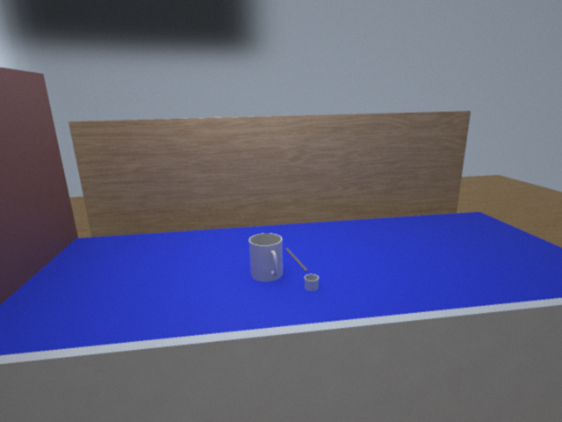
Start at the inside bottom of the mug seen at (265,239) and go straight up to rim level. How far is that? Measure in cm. 11
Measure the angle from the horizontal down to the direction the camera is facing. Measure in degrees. 18
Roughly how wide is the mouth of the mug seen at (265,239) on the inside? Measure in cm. 9
